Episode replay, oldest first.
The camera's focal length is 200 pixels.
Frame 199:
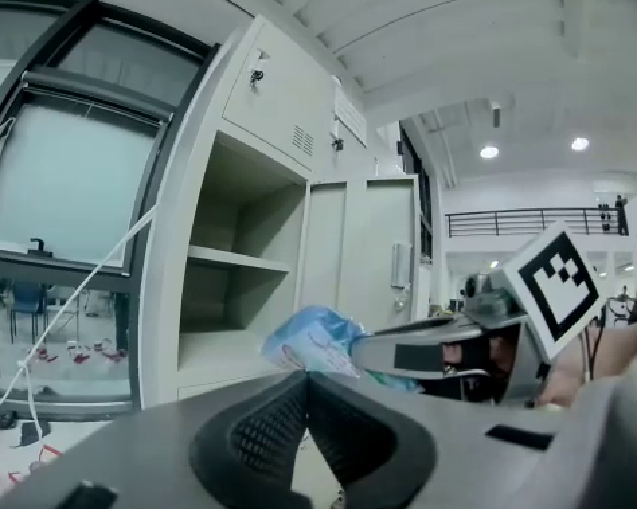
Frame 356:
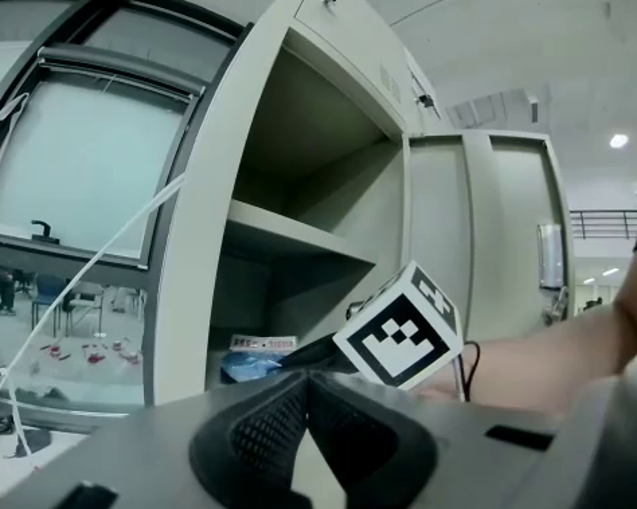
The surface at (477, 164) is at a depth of 25.8 centimeters.
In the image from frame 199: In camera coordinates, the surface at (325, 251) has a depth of 45.7 centimeters.
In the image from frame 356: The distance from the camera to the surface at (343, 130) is 34.9 centimeters.
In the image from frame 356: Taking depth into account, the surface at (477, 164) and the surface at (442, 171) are 5.6 centimeters apart.
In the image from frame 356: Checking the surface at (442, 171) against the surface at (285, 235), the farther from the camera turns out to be the surface at (442, 171).
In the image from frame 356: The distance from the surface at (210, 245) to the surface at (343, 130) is 34.4 centimeters.
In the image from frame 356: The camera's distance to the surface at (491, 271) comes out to 22.8 centimeters.
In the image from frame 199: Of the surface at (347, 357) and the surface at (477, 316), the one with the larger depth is the surface at (347, 357).
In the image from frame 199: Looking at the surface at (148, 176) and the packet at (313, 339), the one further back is the surface at (148, 176).
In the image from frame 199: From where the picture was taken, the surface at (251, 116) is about 37.4 centimeters away.
